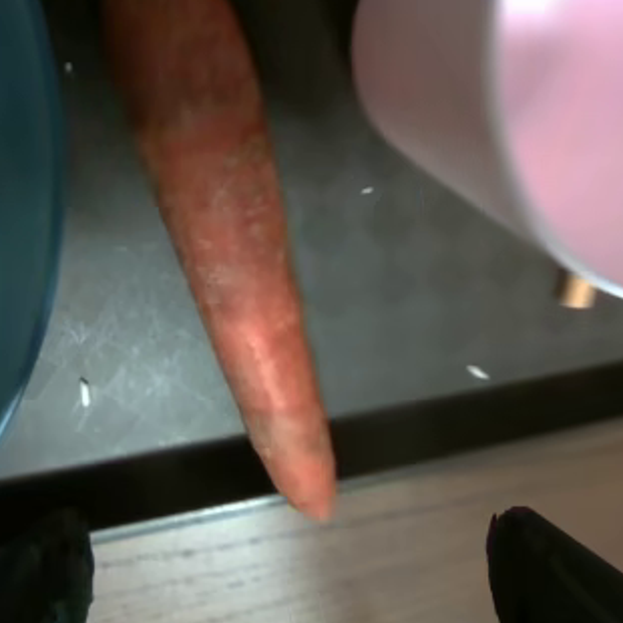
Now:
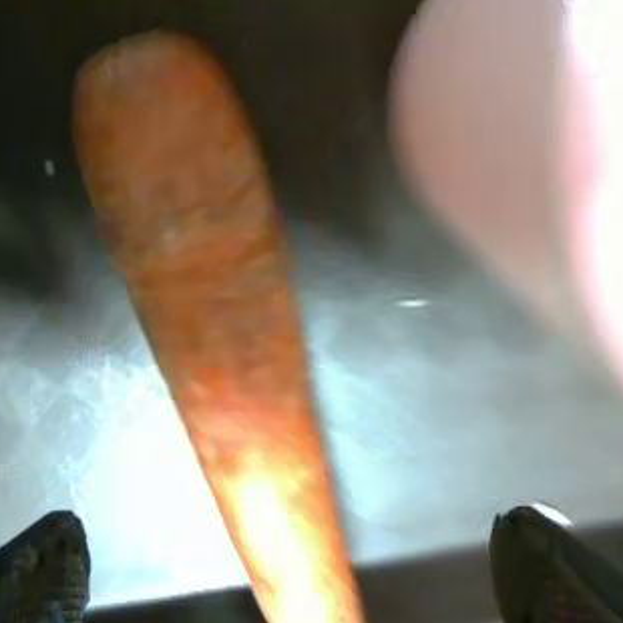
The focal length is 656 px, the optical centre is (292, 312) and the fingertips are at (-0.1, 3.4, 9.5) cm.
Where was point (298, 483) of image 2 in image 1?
[284, 324]
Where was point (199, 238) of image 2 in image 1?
[209, 115]
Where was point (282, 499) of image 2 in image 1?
[270, 337]
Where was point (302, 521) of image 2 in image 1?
[286, 358]
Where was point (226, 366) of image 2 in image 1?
[228, 223]
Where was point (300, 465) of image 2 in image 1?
[286, 309]
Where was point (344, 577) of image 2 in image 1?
[318, 409]
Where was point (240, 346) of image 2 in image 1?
[240, 206]
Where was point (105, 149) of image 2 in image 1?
[135, 41]
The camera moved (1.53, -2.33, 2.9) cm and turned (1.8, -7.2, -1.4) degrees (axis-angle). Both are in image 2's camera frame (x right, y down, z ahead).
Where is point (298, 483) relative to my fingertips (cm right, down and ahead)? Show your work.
Same point in image 1: (284, 324)
Lens distortion: small
Without the rotation = (284, 324) rotated by (-1.8, 7.2, 1.4) degrees = (366, 346)
Disparity in y = 346 − 483 = -137 px
Pixels from centre = 346 − 312 = 34 px
Depth = (focal length × move down − pixels from centre × move ahead) / disparity = (656 × (-2.33) − 34 × 2.9) / (-137) = (-1528.48 − 98.6) / (-137) = -1627.08 / (-137) = 11.9 cm
Right of the camera = (x − centre x) × depth / focal length = (298 − 292) × 11.9 / 656 = 0.1 cm
Down from the camera = (y − centre y) × depth / focal length = (483 − 312) × 11.9 / 656 = 3.1 cm
Offset = (right, down, depth) − fingertips = (0.1, 3.1, 11.9) − (-0.1, 3.4, 9.5) = (0.2, -0.3, 2.4) cm
Between the fingers? no
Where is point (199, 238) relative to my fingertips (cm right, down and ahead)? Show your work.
Same point in image 1: (209, 115)
Lens distortion: small
Without the rotation = (209, 115) rotated by (-1.8, 7.2, 1.4) degrees = (297, 138)
Disparity in y = 138 − 238 = -100 px
Pixels from centre = 138 − 312 = -174 px
Depth = (focal length × move down − pixels from centre × move ahead) / disparity = (656 × (-2.33) − (-174) × 2.9) / (-100) = (-1528.48 − (-504.6)) / (-100) = -1023.88 / (-100) = 10.2 cm
Right of the camera = (x − centre x) × depth / focal length = (199 − 292) × 10.2 / 656 = -1.4 cm
Down from the camera = (y − centre y) × depth / focal length = (238 − 312) × 10.2 / 656 = -1.2 cm
Offset = (right, down, depth) − fingertips = (-1.4, -1.2, 10.2) − (-0.1, 3.4, 9.5) = (-1.3, -4.6, 0.7) cm
Between the fingers? no
